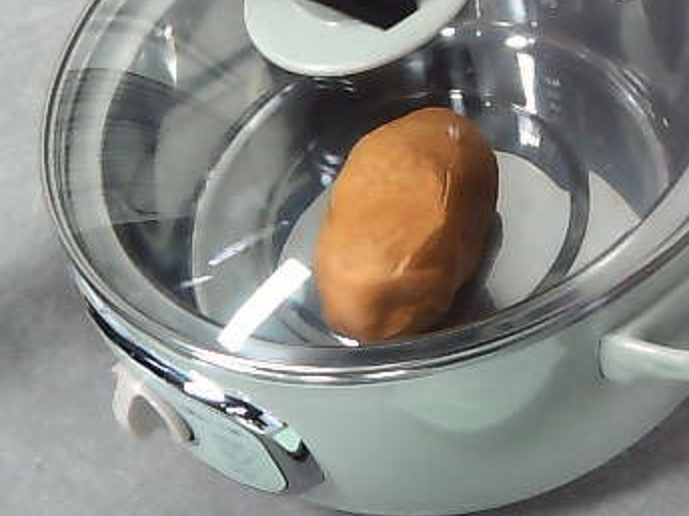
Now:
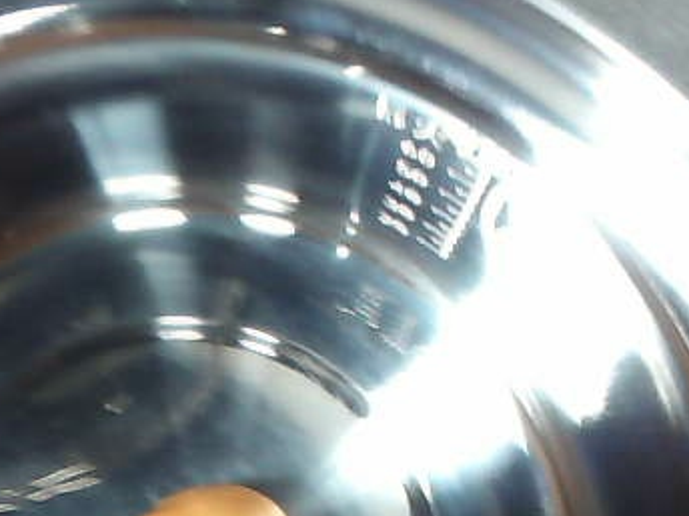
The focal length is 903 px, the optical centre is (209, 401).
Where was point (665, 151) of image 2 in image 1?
out of view
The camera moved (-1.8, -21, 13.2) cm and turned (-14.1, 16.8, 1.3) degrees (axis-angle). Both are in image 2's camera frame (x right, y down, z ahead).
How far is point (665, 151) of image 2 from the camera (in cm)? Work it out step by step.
Match in image 1: out of view, so can't triangulate
Depth: about 14.6 cm
